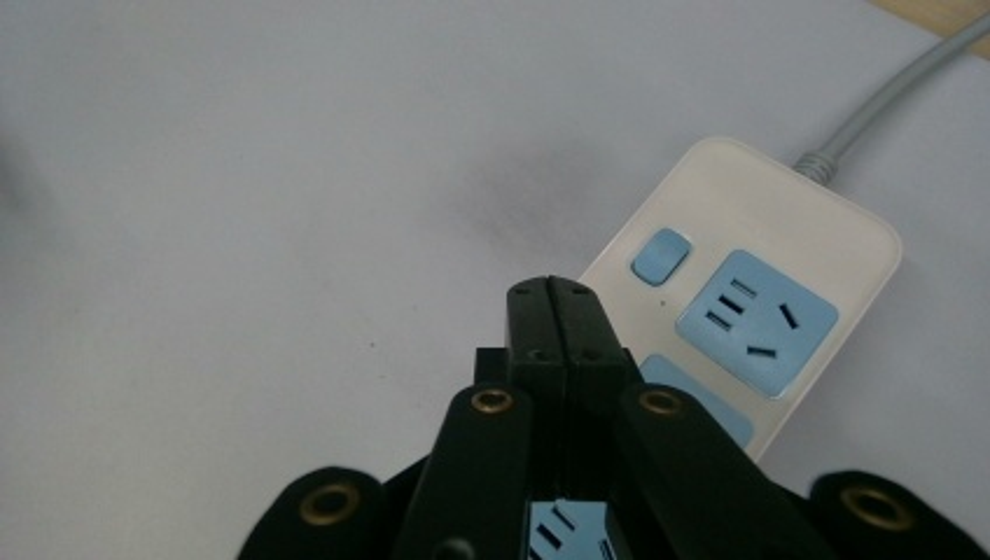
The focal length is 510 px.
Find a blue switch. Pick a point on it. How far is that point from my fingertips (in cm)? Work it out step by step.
Where the fingertips would meet: pixel (534, 309), depth: about 11.2 cm
Blue switch: pixel (664, 250), depth: about 15.7 cm
Forward = object depth - fingertip depth = 15.7 - 11.2 = 4.5 cm
Right of the fingertips: about 4.4 cm
Down from the fingertips: about -1.5 cm
Total distance = sqrt(forward^2 + right^2 + down^2) = sqrt(4.5^2 + 4.4^2 + (-1.5)^2) = 6.5 cm
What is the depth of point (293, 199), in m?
0.226
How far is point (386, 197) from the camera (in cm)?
21.7
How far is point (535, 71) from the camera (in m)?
0.226
